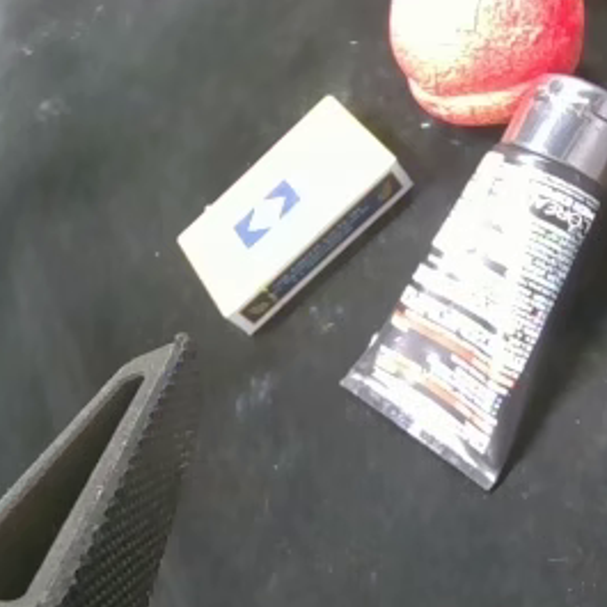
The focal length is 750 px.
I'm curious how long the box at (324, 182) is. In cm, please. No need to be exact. 10 cm
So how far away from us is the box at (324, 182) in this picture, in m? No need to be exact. 0.32 m
